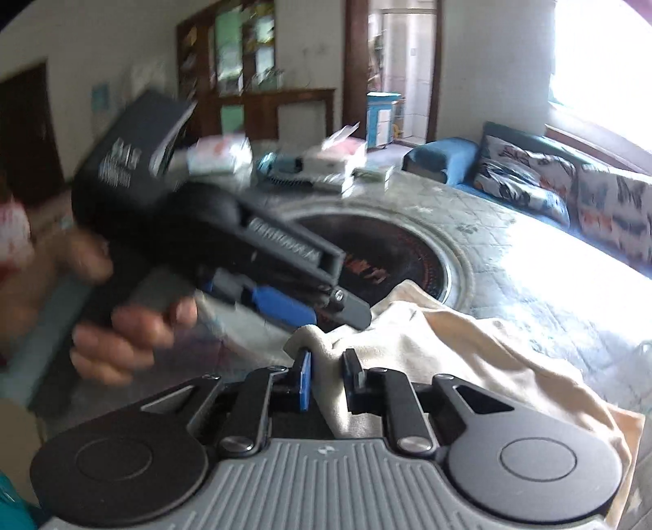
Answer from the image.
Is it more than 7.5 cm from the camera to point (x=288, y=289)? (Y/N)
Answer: Y.
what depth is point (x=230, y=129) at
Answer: 337.0 cm.
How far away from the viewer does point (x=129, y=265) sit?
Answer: 13.2 cm.
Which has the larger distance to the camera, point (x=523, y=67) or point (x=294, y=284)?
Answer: Point (x=523, y=67).
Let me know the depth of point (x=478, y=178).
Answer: 140.7 cm.
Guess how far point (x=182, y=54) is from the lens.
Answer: 296.2 cm.
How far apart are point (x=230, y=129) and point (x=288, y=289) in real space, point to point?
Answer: 396.6 cm.
